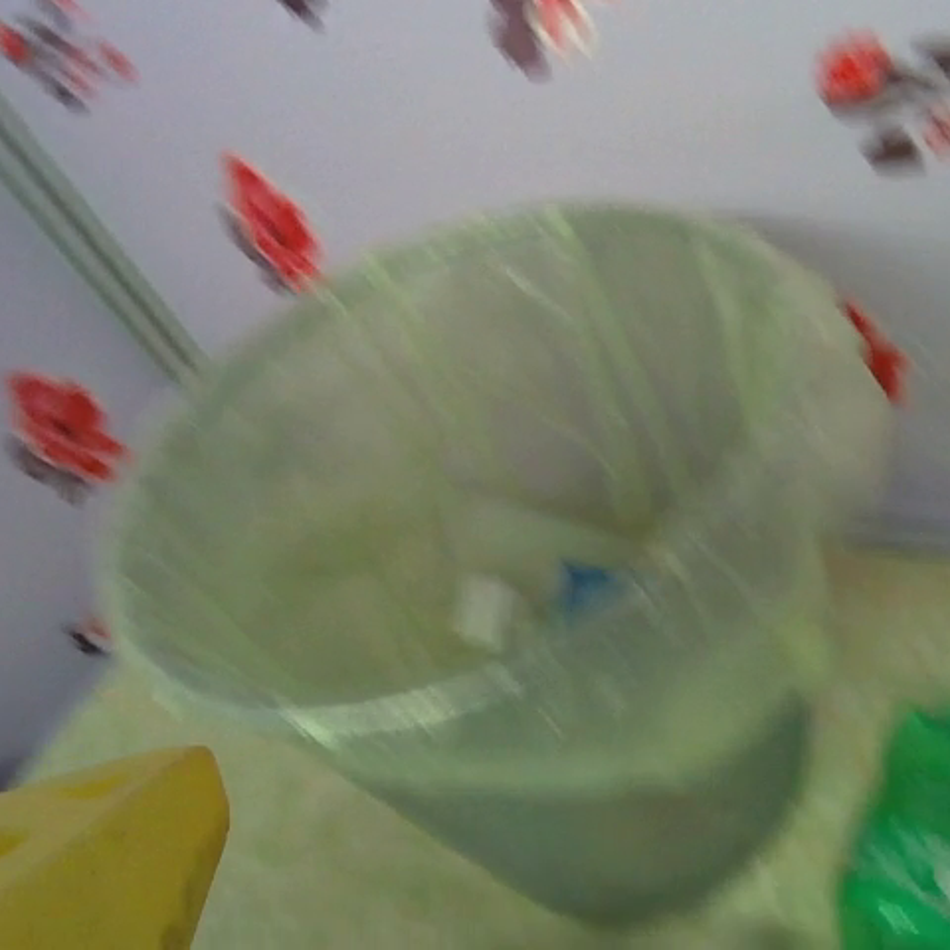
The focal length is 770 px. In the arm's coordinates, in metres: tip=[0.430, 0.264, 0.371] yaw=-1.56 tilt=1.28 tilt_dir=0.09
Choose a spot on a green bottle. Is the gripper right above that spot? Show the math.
Green bottle: at (913, 885)
Going straight down, the gripper lands: below the picture
Gap right in the picture ≈ 0.056 m
Gap up in the picture ≈ 0.080 m
Picture right, in the arm's axes = (cos(yaw), sin(yaw)) = (cos(-1.56), sin(-1.56)) = (0.011, -1.000)
Picture up, in the arm's axes = (-sin(yaw), cos(yaw)) = (1.000, 0.011)
Move = gap right × picture right + gap up × picture up = 0.056 × (0.011, -1.000) + 0.080 × (1.000, 0.011) = (0.081, -0.055) m
Goal = tip + move = (0.430, 0.264) + (0.081, -0.055) = (0.511, 0.209) m
Length of the move = √(0.081² + (-0.055)²) = 0.098 m
Lined up (within 0.02 m)? 0.098 ≥ 0.02, so no
